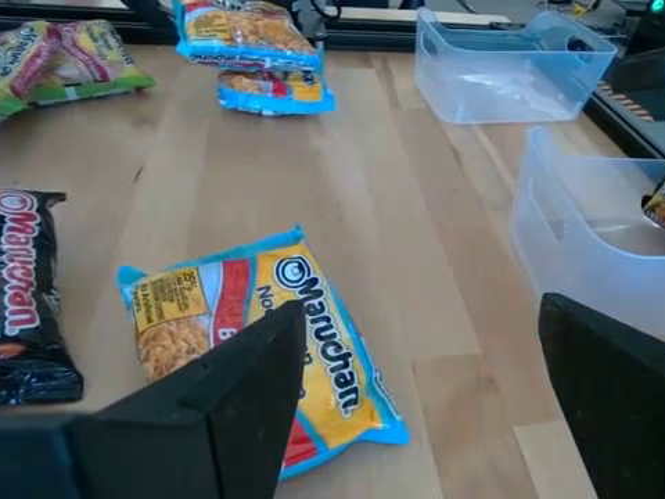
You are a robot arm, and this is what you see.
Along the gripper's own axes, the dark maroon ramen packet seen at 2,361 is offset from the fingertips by 18.9 cm left, 6.9 cm down and 8.5 cm forward.
